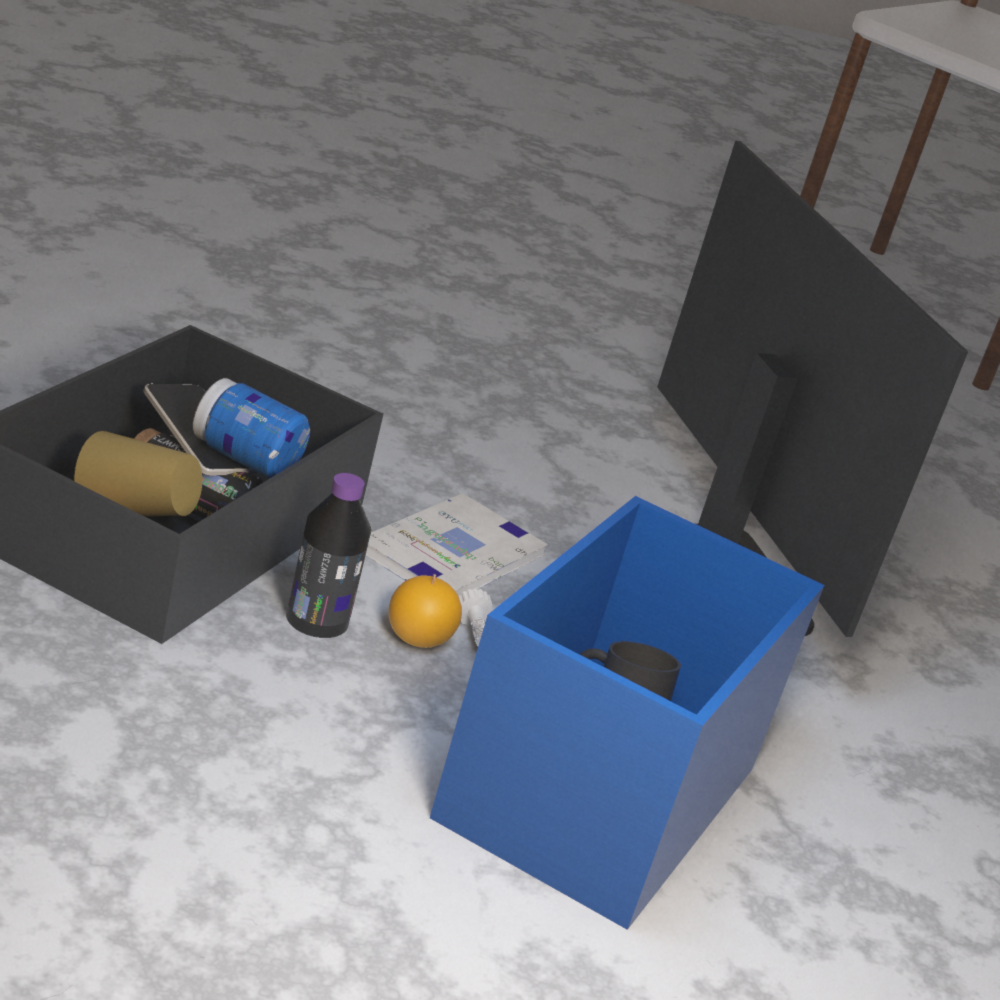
**Depth estimate for the bottle at (x=330, y=561), please. (in m)**
1.73 m

**the depth at the bolt at (x=475, y=610), in m?**
1.84 m

**The monitor at (x=805, y=385) is how far from the camera, in m?**
1.89 m

